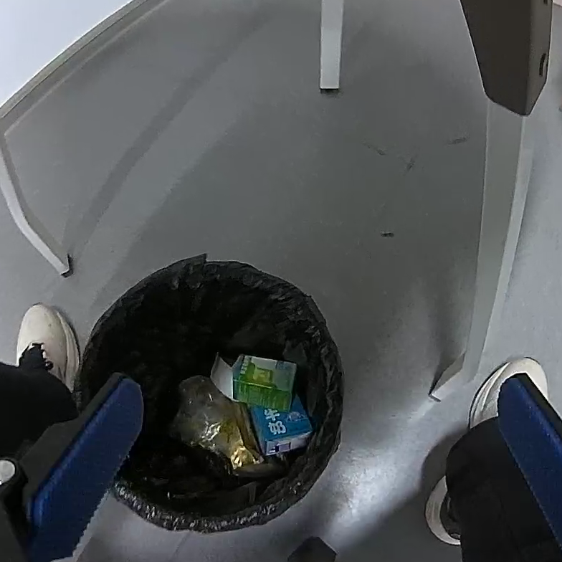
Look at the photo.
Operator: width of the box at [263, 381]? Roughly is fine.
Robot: Close to 3 inches.
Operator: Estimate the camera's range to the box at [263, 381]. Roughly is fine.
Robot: The box at [263, 381] sits about 20 inches away.
